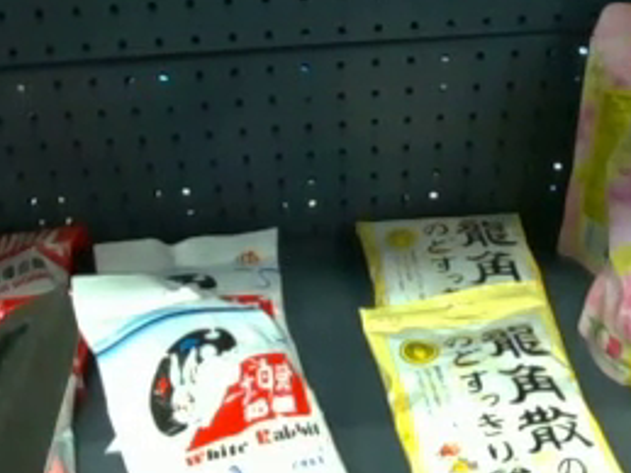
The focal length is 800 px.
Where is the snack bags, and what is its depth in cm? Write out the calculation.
Location: (210, 418)
Edges: (114, 435), (299, 377)
Span in pixels = √((299 - 114)² + (435 - 377)²) = 194 px
Real span ≈ 11.4 cm
Depth = focal length · real span / span in pixels = 800 · 11.4 / 194 = 47.0 cm
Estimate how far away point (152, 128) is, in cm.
55.4
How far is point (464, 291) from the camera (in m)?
0.555
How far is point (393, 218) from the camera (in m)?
0.623
